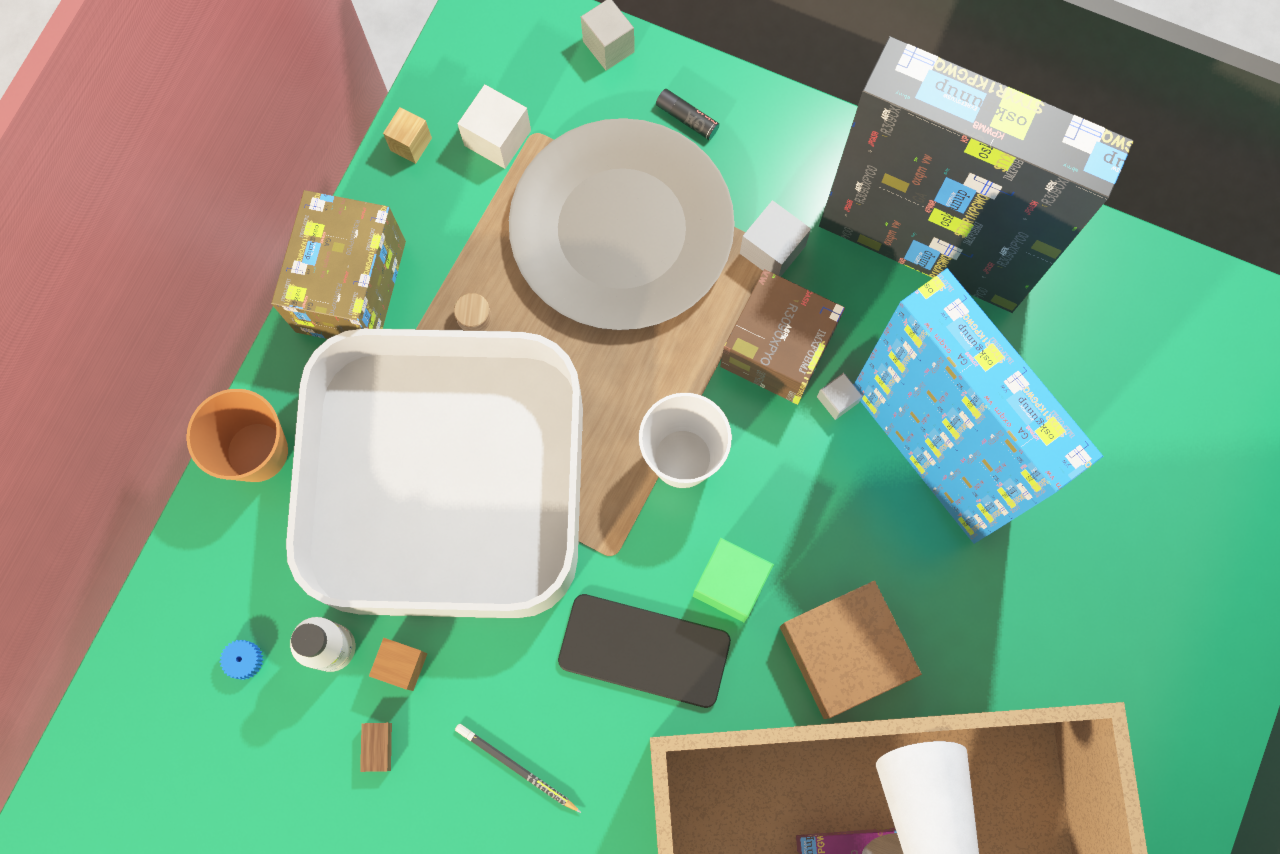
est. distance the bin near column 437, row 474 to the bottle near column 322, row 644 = 0.7 feet
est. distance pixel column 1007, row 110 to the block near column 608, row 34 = 1.5 feet
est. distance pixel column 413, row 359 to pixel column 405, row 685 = 1.1 feet
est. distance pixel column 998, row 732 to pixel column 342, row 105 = 4.0 feet
